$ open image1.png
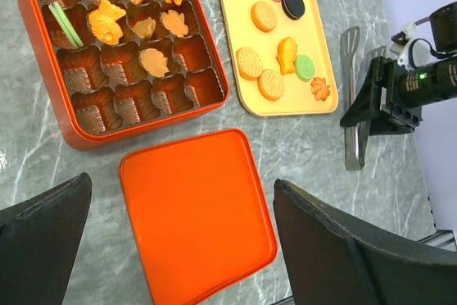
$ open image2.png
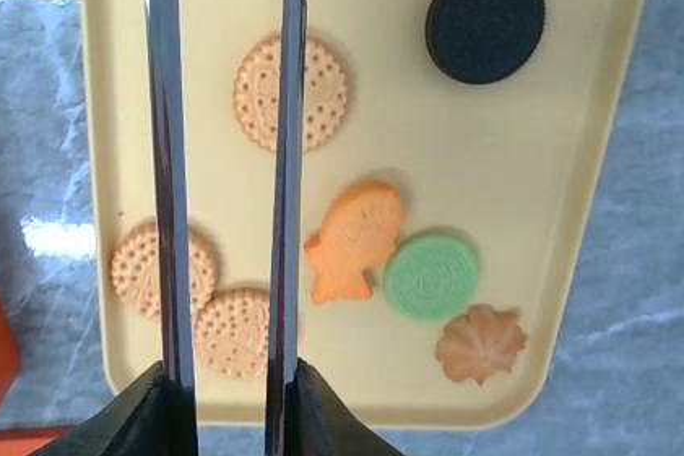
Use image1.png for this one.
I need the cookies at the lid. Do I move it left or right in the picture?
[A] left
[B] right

A

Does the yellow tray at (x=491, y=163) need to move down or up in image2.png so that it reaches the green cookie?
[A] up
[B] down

B

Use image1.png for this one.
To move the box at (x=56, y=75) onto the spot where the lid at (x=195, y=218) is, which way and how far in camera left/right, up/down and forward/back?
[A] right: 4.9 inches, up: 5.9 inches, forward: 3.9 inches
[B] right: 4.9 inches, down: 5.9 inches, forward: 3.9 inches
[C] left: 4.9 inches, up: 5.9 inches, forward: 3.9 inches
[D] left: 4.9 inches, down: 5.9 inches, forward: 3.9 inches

B

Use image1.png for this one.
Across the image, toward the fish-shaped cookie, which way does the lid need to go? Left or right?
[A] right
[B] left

A

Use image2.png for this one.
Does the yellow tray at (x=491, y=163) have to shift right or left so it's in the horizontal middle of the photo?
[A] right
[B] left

B

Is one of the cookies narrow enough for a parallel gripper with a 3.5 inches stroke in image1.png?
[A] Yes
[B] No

A

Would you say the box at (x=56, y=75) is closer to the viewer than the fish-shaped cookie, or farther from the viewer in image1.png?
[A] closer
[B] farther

A

